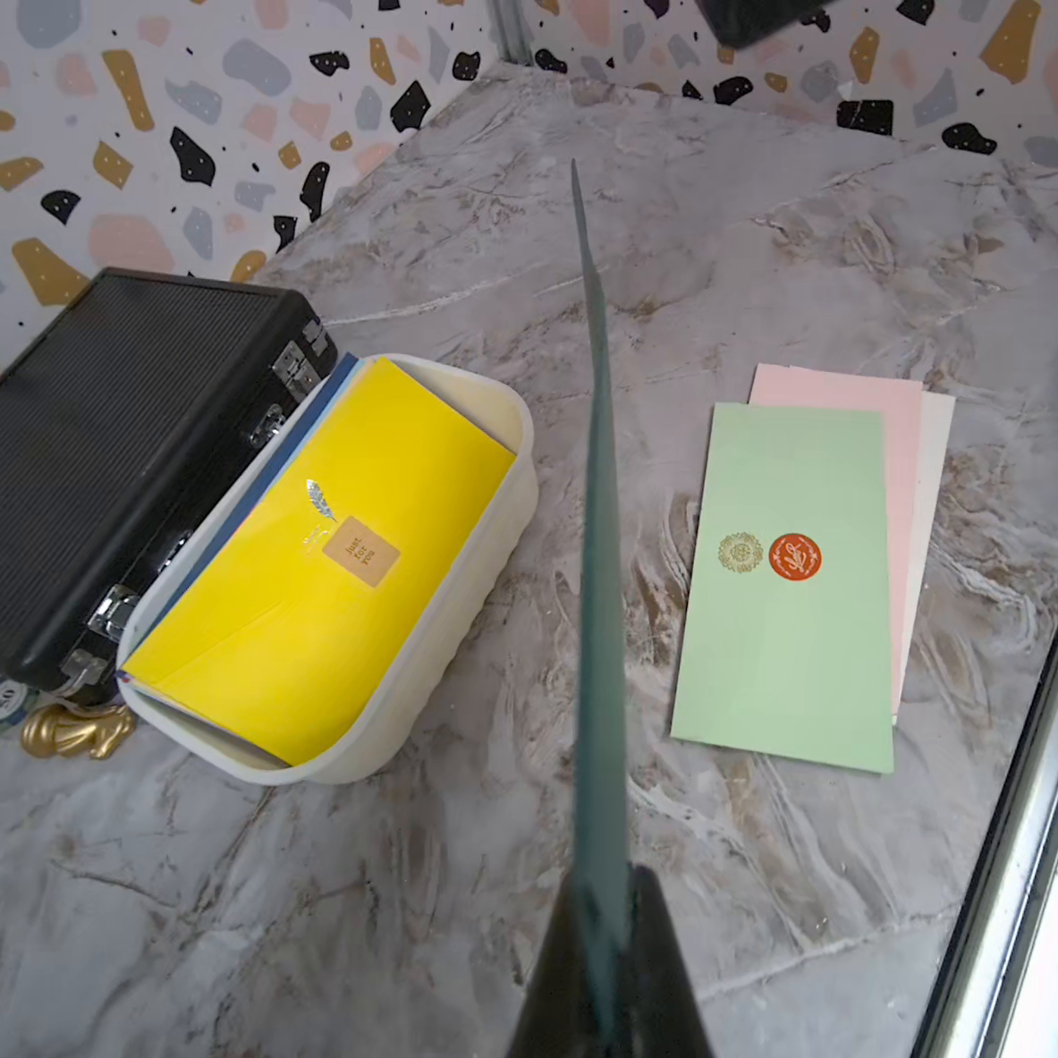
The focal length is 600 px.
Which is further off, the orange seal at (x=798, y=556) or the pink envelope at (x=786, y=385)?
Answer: pink envelope
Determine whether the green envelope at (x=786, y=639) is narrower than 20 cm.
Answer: Yes
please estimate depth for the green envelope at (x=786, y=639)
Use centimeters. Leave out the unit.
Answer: 33.7
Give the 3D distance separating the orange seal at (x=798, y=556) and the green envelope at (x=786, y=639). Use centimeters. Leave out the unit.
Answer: 5.3
